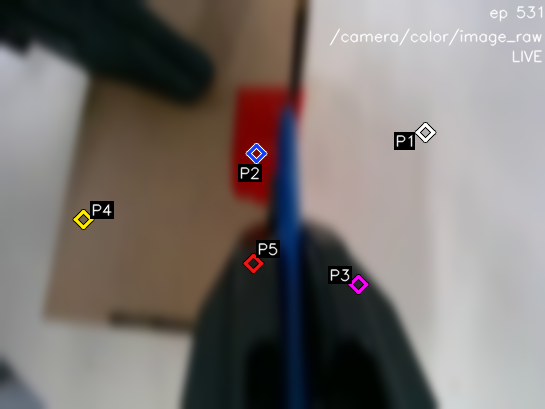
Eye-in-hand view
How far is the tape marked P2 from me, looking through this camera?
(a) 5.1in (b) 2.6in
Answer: a
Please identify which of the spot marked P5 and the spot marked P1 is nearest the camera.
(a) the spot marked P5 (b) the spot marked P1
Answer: a
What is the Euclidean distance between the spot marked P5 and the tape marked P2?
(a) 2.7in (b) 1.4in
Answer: a
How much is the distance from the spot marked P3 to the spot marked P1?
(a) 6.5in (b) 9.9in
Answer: a
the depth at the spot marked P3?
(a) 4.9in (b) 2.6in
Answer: b
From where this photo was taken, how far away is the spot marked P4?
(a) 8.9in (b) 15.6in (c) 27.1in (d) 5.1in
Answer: d
